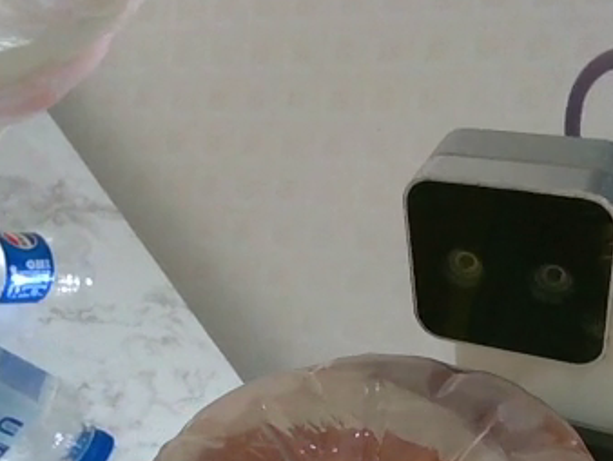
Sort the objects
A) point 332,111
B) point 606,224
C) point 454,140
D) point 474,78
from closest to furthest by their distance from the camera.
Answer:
point 606,224, point 454,140, point 474,78, point 332,111

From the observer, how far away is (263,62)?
2.648 ft

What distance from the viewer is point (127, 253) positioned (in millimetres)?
780

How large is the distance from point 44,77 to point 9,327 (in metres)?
0.319

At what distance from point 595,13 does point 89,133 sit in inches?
23.39

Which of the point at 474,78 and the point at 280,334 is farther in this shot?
the point at 280,334

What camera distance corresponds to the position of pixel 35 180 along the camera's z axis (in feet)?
2.454

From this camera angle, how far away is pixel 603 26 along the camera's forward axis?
655mm

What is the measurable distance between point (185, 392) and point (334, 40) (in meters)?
0.395

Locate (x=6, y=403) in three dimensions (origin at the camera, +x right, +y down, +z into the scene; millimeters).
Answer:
(-193, 112, 465)

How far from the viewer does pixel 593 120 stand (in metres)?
0.638

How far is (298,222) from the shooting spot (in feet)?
2.638

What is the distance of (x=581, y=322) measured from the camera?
0.140m

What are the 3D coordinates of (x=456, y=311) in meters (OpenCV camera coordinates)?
(0.033, 0.018, 0.154)

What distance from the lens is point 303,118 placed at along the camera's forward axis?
793mm

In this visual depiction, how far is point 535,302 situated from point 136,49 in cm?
80.0

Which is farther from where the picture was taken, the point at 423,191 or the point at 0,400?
the point at 0,400

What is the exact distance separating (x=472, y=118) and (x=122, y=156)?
427 mm

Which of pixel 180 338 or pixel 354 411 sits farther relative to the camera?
pixel 180 338

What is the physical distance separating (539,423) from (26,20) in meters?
0.266

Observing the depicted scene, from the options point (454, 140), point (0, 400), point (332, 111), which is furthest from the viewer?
point (332, 111)

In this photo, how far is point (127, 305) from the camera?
0.717 meters

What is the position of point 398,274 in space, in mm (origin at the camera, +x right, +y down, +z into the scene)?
(99, 48, 760)
